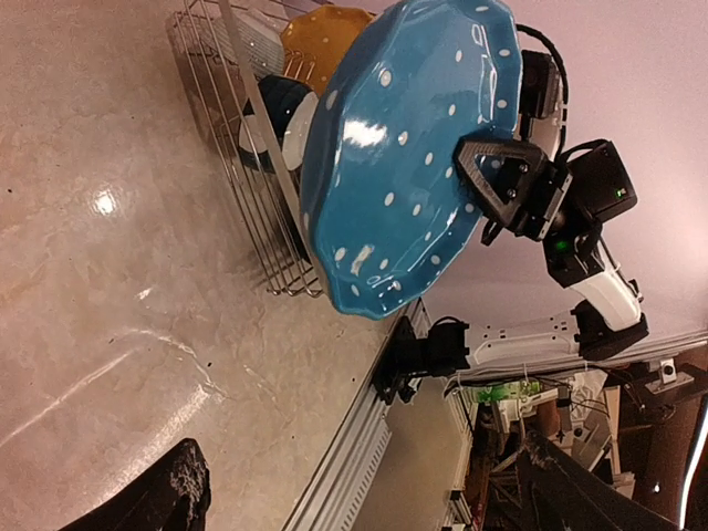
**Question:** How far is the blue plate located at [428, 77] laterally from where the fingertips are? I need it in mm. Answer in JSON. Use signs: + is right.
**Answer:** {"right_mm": 36}

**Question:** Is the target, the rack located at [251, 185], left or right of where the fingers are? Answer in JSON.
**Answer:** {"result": "left"}

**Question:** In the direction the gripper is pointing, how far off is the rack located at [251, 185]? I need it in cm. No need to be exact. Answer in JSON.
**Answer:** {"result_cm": 41}

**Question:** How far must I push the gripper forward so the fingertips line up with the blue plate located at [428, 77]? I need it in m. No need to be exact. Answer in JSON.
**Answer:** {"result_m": 0.14}

